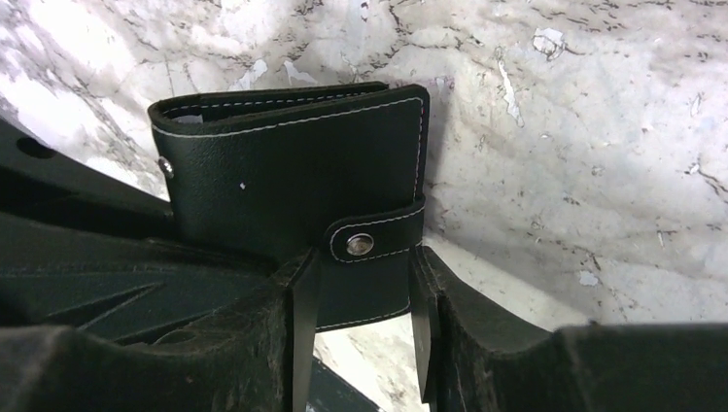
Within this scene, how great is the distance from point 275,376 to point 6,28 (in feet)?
1.354

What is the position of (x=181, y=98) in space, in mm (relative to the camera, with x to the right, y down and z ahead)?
(-51, -30, 120)

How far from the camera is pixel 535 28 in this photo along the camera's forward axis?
0.109 m

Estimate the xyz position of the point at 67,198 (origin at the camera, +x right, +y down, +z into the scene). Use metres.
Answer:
(-0.088, -0.002, 0.128)

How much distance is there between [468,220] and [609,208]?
0.046 m

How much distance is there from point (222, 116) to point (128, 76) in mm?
174

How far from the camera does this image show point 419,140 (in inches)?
5.17

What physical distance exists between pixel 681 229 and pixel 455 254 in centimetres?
7.3

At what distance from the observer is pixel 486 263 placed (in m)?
0.152

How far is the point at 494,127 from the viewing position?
128 mm

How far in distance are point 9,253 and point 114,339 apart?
4.2 cm

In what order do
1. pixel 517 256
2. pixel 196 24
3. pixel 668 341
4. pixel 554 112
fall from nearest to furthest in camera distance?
pixel 668 341, pixel 554 112, pixel 517 256, pixel 196 24

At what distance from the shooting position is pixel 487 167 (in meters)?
0.135

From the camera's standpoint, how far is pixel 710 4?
8.5cm

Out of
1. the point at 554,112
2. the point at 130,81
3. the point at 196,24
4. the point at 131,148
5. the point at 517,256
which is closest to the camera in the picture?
the point at 554,112

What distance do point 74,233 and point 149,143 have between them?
0.174 m

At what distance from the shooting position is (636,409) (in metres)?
0.029

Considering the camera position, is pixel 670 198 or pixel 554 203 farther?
pixel 554 203

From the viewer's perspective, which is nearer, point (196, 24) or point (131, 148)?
point (196, 24)

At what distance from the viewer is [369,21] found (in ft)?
0.457

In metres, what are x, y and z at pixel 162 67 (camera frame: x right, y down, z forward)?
(-0.108, -0.074, 0.229)

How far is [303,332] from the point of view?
113 mm

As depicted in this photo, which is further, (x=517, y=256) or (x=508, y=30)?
(x=517, y=256)
